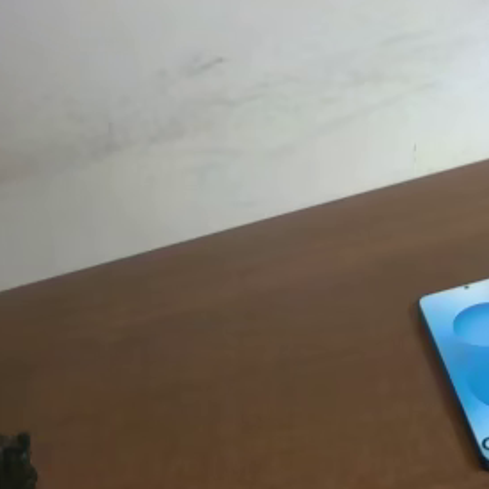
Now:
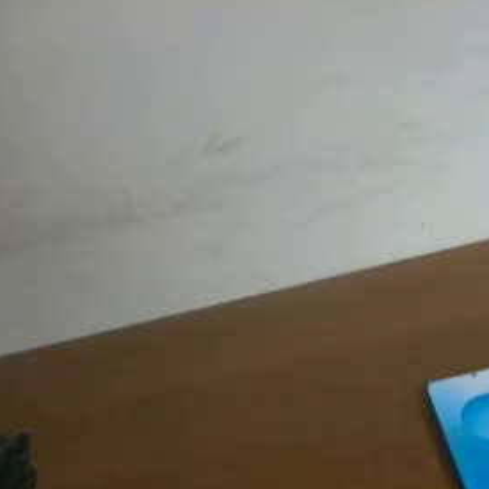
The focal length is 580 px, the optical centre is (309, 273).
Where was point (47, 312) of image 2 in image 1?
[35, 247]
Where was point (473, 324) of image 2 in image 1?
[467, 241]
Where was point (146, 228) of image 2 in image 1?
[132, 157]
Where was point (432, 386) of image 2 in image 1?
[425, 300]
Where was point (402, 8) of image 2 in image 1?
out of view
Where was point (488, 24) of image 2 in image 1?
out of view
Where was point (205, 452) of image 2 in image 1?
[197, 371]
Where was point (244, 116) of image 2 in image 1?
[228, 34]
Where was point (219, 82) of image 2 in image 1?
out of view
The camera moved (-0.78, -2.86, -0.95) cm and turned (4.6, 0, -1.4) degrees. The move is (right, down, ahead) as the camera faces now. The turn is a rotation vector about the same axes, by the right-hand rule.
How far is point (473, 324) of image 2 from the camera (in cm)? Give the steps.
Same point in image 1: (467, 241)
Lens distortion: small
Corrected for the turn = (467, 241) rotated by (-4.6, 0, 1.4) degrees = (467, 291)
Shift in y = 291 - 324 = -33 px
Pixels from centre = 291 - 273 = 18 px
Depth = (focal length × move down - pixels from centre × move ahead) / shift = (580 × (-2.86) - 18 × (-0.95)) / (-33) = (-1658.8 - (-17.1)) / (-33) = -1641.7 / (-33) = 49.7 cm
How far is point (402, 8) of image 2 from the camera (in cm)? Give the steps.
Same point in image 1: out of view, so can't triangulate
Estimated depth ≈ 54.2 cm
